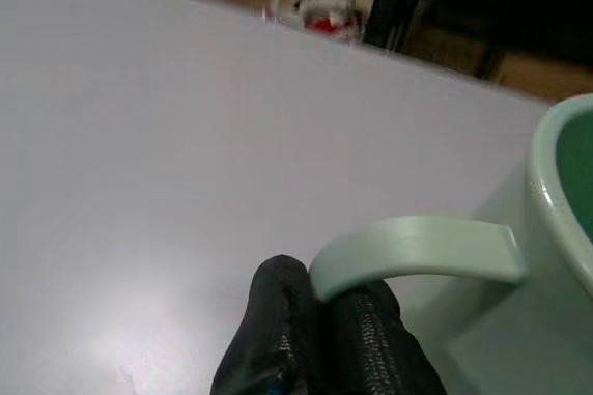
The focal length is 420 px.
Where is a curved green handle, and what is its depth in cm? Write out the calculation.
Position in the image: (417, 255)
Endpoints: (311, 263), (517, 244)
Span in the image = sqrt((517 - 311)^2 + (263 - 244)^2) = 207 px
True span ≈ 3.8 cm
Depth = focal length * true span / span in the image = 420 * 3.8 / 207 = 7.7 cm
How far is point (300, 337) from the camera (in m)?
0.07
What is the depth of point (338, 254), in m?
0.08
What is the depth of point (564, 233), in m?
0.07
